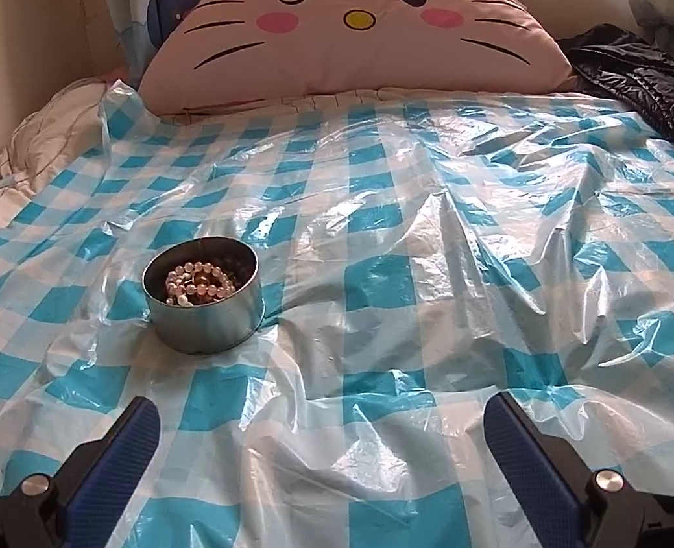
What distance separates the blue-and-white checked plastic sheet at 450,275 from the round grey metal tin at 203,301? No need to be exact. 20 centimetres
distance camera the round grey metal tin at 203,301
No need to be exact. 30 centimetres
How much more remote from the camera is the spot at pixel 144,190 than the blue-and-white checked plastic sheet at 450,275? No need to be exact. 28 centimetres
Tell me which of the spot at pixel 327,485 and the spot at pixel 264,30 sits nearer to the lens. the spot at pixel 327,485
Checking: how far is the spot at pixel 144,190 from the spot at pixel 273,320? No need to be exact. 41 centimetres
